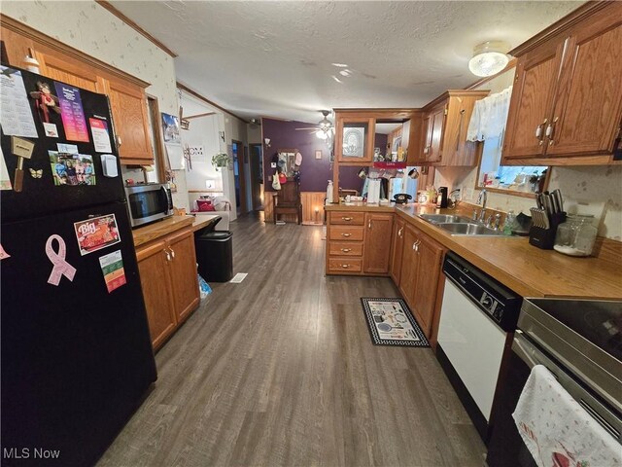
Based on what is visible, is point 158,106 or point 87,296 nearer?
point 87,296

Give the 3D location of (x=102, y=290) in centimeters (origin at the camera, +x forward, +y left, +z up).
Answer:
(115, 96, -26)

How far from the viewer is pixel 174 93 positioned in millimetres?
2906

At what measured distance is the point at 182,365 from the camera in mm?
1751

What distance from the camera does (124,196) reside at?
129 centimetres

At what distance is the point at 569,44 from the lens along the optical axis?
120 cm

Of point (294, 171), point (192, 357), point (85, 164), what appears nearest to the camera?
point (85, 164)

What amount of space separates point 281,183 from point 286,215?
817 millimetres

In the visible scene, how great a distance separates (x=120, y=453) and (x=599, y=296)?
2.19 meters

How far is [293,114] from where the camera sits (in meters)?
5.37

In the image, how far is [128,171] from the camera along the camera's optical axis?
223cm

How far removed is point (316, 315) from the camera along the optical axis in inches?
93.6

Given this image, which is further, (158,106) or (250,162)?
(250,162)

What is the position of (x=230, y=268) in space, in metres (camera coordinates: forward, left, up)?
(3.11, 1.00, -0.43)

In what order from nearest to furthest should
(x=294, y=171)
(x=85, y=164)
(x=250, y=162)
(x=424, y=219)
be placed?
(x=85, y=164) < (x=424, y=219) < (x=294, y=171) < (x=250, y=162)

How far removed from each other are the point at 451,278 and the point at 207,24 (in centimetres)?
269

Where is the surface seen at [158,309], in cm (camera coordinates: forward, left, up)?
(180, 110, -55)

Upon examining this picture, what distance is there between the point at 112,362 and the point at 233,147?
6.08m

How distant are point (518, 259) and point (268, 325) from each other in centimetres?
185

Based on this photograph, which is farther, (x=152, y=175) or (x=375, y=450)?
(x=152, y=175)

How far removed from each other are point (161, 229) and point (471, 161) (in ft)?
9.47

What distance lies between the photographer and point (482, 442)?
4.18 ft

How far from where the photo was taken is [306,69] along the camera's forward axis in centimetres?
272
